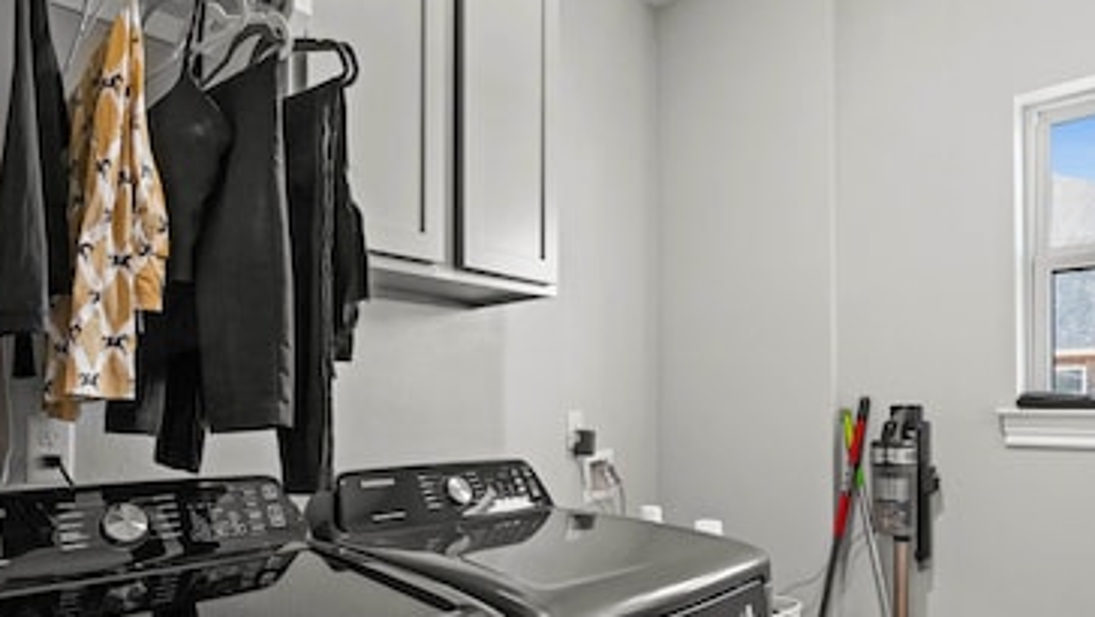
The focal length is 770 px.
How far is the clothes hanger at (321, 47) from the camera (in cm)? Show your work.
Opposite edges: (292, 53), (359, 63)
Actual size ≈ 11.9 cm
Size in pixels = √((359 - 292)² + (63 - 53)²) = 68 px
Depth = focal length · actual size / size in pixels = 770 · 11.9 / 68 = 134.8 cm
